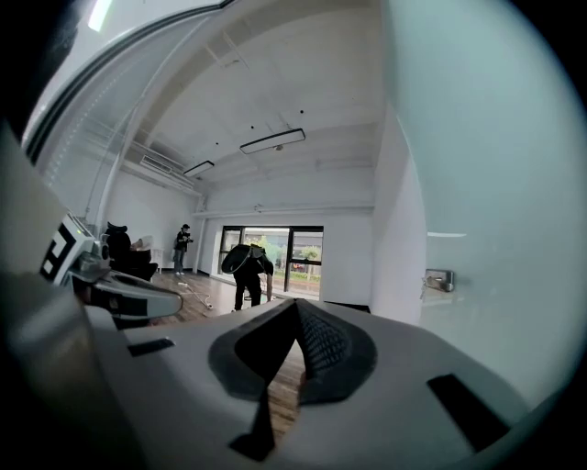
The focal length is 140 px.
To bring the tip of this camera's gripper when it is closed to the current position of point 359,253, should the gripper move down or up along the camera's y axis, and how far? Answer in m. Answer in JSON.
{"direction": "down", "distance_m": 0.409}

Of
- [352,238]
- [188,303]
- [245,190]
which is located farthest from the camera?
[245,190]

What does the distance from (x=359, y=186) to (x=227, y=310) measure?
3.554 meters

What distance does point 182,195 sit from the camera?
4.138 meters

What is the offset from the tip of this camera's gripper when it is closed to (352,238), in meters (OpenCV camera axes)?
(1.269, 0.086, 2.718)

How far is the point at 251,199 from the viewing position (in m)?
3.881

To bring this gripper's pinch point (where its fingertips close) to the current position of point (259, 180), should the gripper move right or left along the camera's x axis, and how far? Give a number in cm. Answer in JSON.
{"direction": "left", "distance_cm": 101.0}

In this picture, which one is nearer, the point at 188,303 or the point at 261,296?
the point at 188,303

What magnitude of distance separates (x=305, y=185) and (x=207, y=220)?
3877mm

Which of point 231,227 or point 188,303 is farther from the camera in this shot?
point 231,227

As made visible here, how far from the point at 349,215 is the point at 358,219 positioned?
20.7 cm

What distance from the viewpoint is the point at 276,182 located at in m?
3.630

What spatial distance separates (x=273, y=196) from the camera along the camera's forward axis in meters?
3.592

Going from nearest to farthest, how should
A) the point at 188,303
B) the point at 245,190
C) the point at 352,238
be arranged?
the point at 188,303 → the point at 352,238 → the point at 245,190

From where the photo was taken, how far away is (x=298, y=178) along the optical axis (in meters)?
3.387

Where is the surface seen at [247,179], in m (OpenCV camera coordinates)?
(-1.427, -1.609, 4.001)

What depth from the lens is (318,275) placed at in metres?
3.197

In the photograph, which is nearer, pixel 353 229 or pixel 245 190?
pixel 353 229

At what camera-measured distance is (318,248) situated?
3284mm

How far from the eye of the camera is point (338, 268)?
112.02 inches

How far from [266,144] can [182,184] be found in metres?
3.698

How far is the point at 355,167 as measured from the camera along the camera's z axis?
2.862 m

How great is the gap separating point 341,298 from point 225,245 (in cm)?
397.6

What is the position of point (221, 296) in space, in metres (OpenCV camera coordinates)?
(-1.577, 1.409, 2.677)

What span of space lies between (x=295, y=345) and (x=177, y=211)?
17.335 ft

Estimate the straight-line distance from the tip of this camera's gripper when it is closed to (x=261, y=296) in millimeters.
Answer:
3426

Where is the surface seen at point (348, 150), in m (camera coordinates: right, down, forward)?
(1.188, -1.781, 2.656)
